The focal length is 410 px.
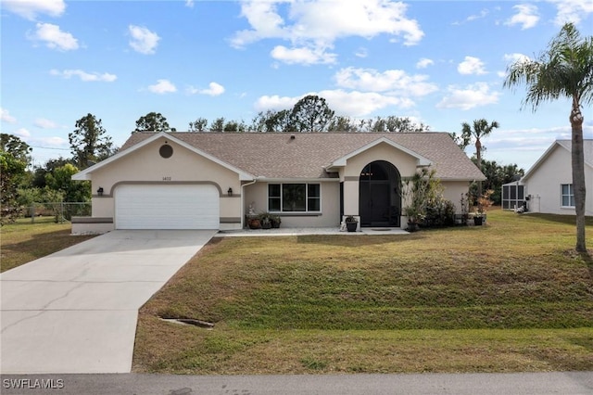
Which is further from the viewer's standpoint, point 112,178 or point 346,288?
point 112,178

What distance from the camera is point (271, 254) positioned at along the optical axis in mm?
11688

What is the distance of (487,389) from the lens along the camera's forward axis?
521 centimetres

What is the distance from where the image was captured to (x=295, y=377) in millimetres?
5566

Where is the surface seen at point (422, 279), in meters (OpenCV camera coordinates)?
(2.96, 1.93, 9.73)

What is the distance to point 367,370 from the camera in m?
5.80

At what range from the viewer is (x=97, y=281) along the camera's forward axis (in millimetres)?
10055

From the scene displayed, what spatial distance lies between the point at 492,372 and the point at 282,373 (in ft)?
9.55

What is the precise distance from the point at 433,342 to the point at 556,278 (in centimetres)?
476

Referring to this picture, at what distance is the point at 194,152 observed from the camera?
18.1 meters

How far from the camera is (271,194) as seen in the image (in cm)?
2017

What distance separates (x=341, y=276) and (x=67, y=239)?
40.2 ft

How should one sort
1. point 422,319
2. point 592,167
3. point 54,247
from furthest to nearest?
point 592,167
point 54,247
point 422,319

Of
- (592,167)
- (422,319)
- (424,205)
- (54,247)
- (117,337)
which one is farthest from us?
(592,167)

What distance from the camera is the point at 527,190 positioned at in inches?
1248

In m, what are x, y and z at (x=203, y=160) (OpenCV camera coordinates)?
(-4.12, -1.62, 18.28)

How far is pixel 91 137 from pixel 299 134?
37436mm

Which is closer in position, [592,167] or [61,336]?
[61,336]

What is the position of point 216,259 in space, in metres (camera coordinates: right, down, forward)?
(-2.30, 1.77, 11.87)

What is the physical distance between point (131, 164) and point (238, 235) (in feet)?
19.8

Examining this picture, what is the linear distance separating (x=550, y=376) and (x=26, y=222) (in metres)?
28.7

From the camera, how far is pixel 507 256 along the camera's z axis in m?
11.0
